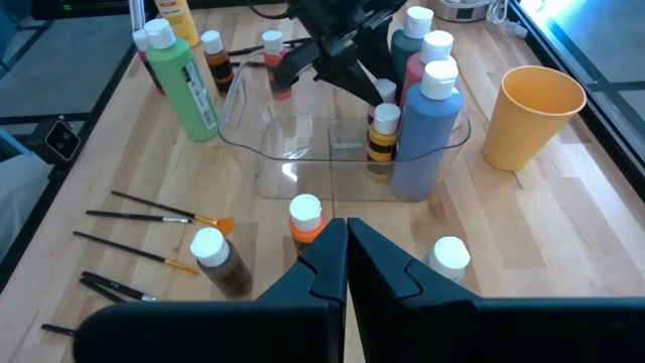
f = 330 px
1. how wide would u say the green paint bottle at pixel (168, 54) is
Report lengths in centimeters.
4.8
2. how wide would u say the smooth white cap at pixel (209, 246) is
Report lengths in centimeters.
3.1
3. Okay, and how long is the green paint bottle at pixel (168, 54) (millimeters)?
161
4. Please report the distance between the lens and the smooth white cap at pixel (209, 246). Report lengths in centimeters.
26.2
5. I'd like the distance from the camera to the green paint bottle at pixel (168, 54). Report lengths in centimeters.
36.7
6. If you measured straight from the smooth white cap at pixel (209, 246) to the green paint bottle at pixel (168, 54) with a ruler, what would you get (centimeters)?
23.5
